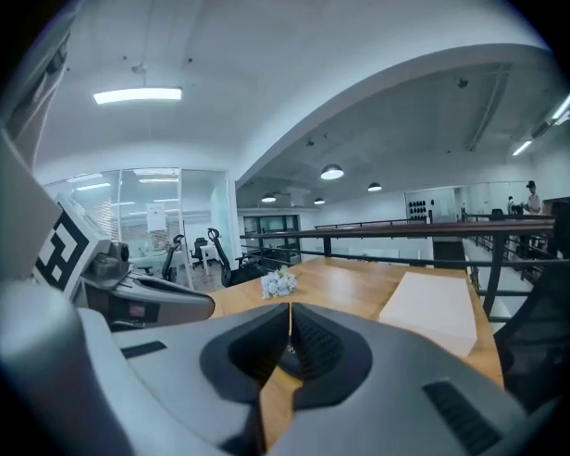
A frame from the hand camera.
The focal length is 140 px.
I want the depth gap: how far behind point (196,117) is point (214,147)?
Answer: The depth gap between point (196,117) and the farther point (214,147) is 1.6 ft.
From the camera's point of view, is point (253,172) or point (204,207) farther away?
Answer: Comparing how far point (204,207) and point (253,172) are from the camera, the farther is point (204,207).
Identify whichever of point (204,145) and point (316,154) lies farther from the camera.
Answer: Of point (204,145) and point (316,154), the more remote from the camera is point (316,154).
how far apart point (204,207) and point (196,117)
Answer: The direct distance between point (204,207) and point (196,117) works out to 8.0 ft.
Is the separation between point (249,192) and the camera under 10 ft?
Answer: no
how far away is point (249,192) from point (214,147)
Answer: From point (214,147) to point (249,192) it is 8.1 ft.
